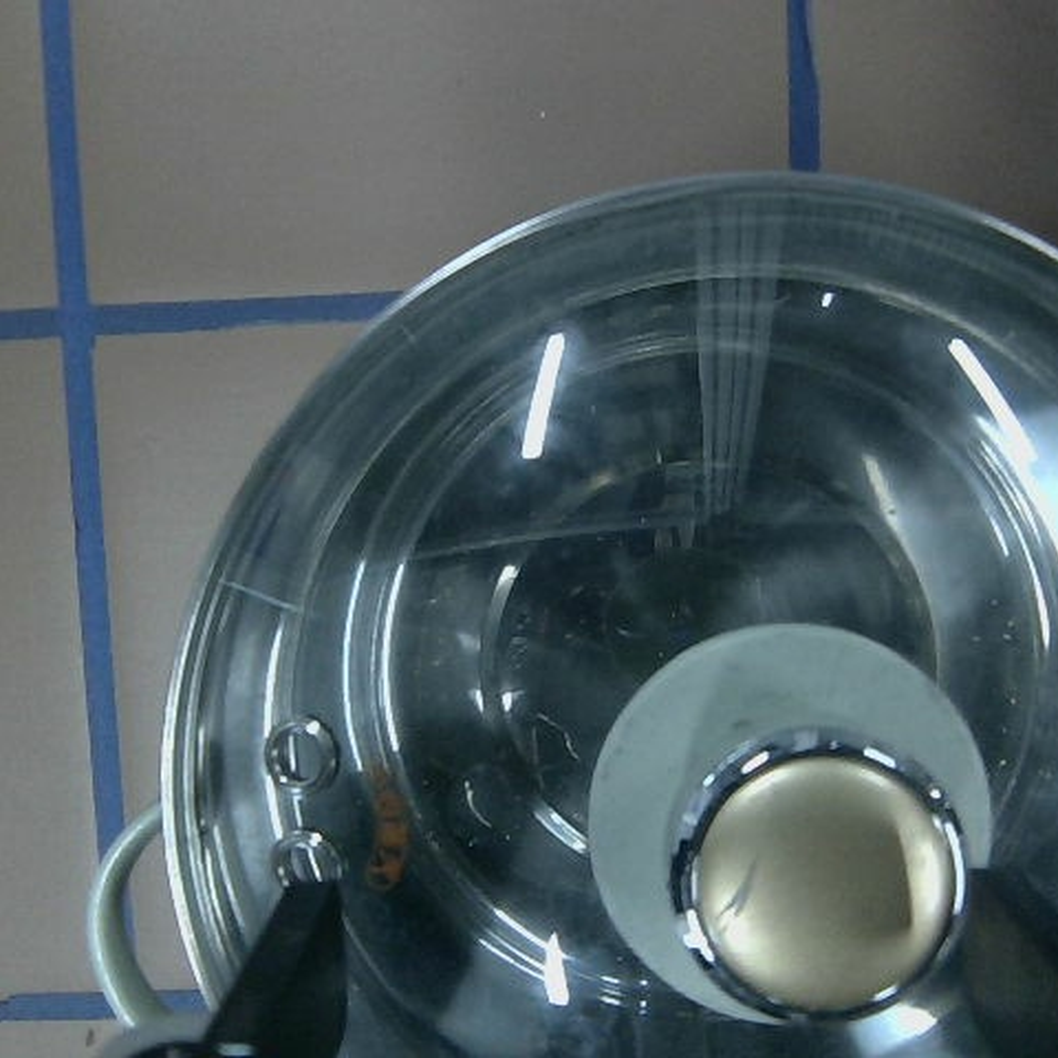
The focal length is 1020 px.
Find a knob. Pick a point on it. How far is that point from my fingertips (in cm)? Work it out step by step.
Where the fingertips would meet: pixel (646, 898), depth: about 16.0 cm
Knob: pixel (818, 882), depth: about 14.5 cm
Forward = object depth - fingertip depth = 14.5 - 16.0 = -1.5 cm
Right of the fingertips: about 2.3 cm
Down from the fingertips: about -0.8 cm
Straight-line distance = sqrt(forward^2 + right^2 + down^2) = sqrt((-1.5)^2 + 2.3^2 + (-0.8)^2) = 2.9 cm
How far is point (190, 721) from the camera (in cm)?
21.0
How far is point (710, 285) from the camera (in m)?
0.210
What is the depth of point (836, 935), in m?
0.145
